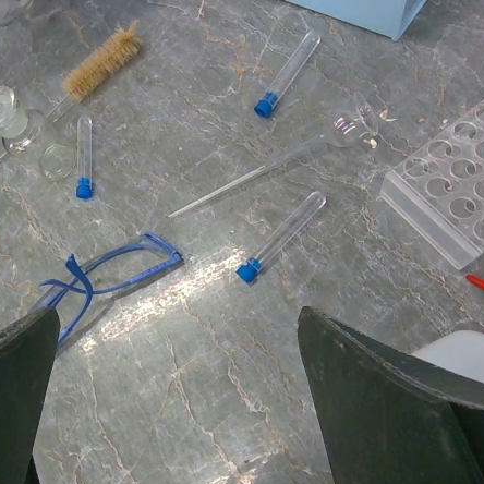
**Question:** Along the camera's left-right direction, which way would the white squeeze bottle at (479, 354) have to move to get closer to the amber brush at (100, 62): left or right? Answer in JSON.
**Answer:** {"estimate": "left"}

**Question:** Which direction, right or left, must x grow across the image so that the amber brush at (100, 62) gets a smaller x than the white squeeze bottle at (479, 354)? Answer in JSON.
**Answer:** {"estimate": "right"}

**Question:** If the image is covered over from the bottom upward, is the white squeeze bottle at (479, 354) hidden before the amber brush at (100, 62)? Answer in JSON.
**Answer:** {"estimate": "yes"}

